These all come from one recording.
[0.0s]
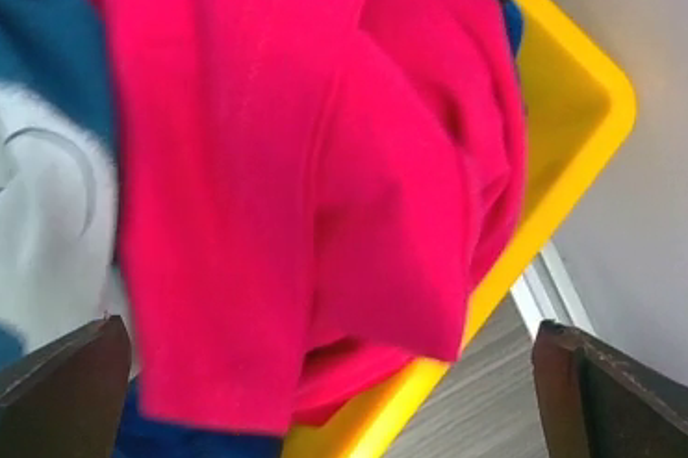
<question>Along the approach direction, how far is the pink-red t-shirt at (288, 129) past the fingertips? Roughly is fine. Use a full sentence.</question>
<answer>The fingertips would draw level with the pink-red t-shirt at (288, 129) after a forward move of 0.06 metres.</answer>
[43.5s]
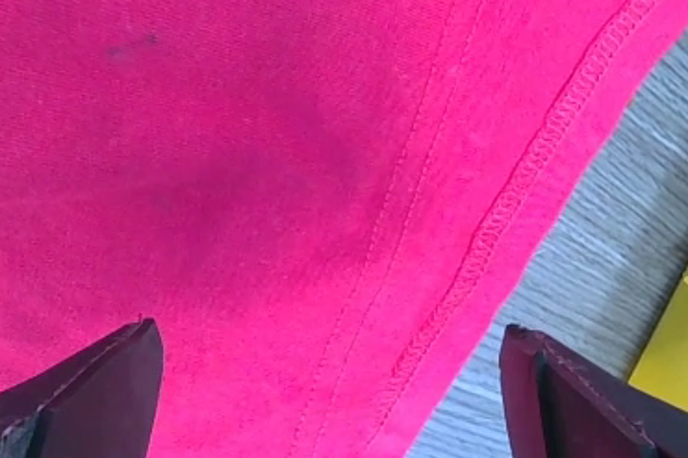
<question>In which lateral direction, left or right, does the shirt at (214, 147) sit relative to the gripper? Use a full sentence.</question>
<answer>The shirt at (214, 147) lies to the gripper's left.</answer>
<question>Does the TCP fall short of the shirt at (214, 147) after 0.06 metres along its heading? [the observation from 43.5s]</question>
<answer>No</answer>
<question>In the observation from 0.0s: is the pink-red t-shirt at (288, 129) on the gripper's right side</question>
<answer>No</answer>
